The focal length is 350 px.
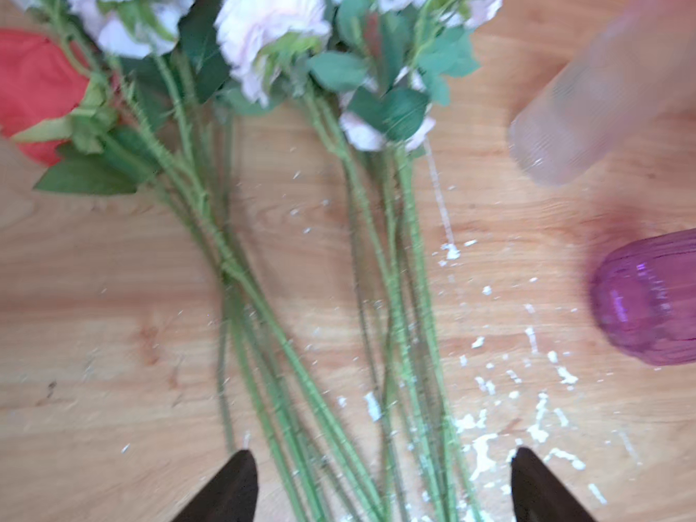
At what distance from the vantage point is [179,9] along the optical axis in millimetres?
270

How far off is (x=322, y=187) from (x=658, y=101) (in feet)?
0.87

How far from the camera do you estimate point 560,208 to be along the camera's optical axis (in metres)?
0.34

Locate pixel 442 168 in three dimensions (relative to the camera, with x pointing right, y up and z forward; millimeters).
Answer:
(92, 83, 330)

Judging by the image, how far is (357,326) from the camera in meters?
0.28

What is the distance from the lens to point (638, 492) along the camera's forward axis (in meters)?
0.27

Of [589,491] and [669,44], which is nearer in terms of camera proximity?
[669,44]

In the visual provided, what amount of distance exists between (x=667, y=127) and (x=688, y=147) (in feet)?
0.11

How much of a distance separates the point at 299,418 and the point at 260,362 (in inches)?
1.88

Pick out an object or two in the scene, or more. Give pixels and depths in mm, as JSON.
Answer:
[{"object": "white flecks", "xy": [484, 448], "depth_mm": 268}]

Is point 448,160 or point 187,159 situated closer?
point 187,159

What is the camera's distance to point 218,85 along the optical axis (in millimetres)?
280

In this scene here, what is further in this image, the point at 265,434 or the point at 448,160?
the point at 448,160

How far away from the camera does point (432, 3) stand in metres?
0.29

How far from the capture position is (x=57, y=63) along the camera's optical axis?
0.833 feet

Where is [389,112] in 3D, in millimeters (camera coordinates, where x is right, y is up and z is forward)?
(30, 96, 242)

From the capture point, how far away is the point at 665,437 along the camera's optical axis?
0.29 meters

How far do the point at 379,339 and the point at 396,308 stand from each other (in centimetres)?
2.8
